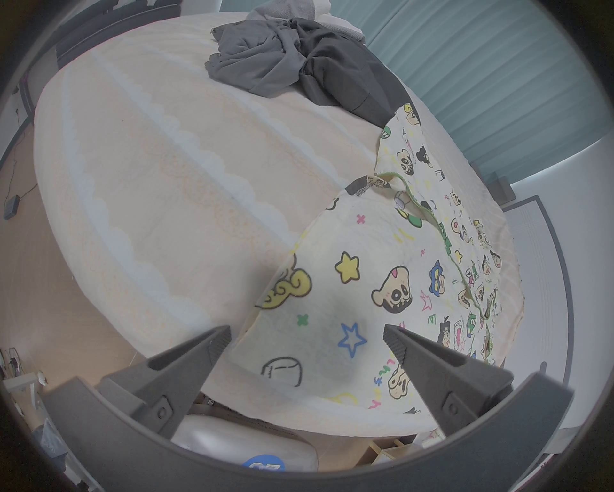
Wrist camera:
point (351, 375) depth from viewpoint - 4.0 in
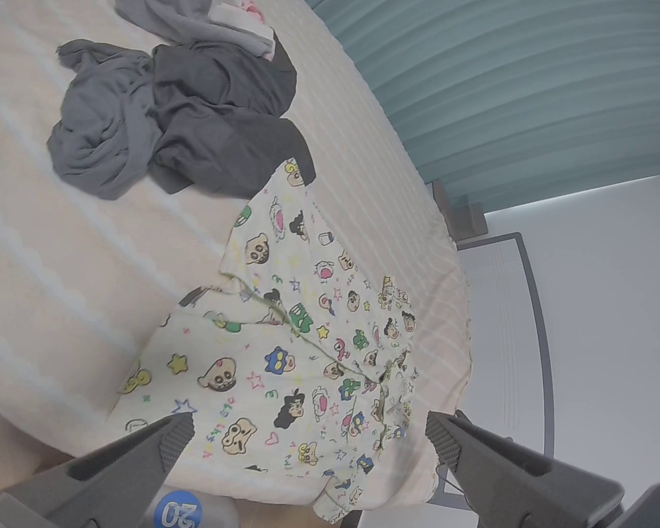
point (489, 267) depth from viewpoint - 55.0 in
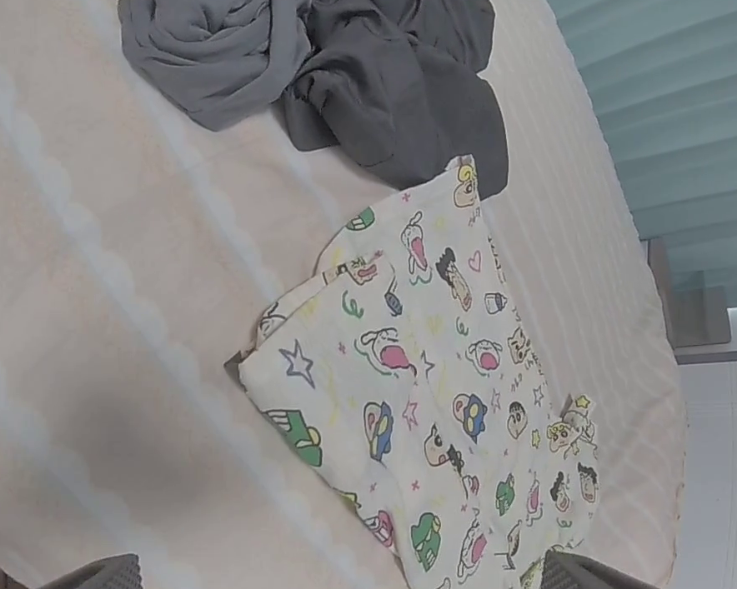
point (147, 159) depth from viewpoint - 8.6 in
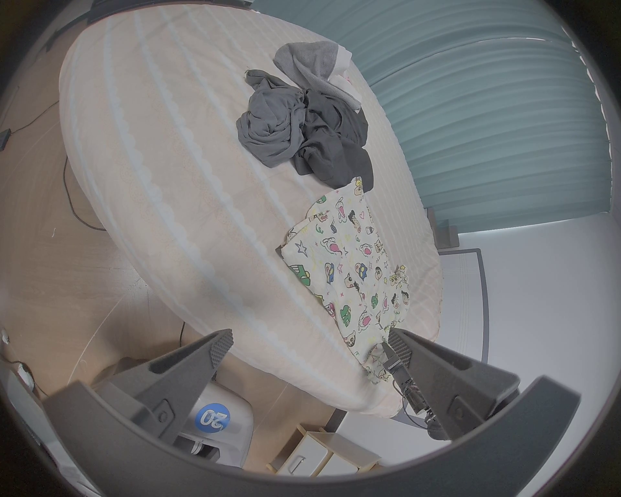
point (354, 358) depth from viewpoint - 15.1 in
